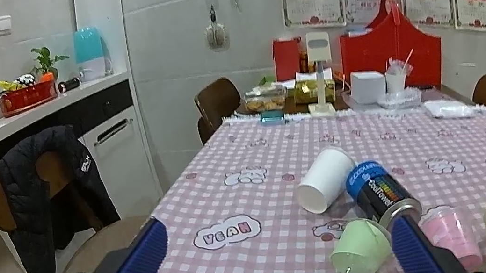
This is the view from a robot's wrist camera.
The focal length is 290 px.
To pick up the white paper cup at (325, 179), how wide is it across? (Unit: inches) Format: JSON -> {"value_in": 2.3}
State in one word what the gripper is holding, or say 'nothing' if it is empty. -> nothing
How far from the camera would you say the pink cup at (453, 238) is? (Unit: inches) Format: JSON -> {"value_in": 9.7}
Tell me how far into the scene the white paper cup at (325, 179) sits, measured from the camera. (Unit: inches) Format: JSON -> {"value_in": 15.6}
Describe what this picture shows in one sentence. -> A dining table with a pink checked tablecloth holds several cups and a can near the camera, with boxes and other items at its far end and a counter to the left.
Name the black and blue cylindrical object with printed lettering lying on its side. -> a drink can
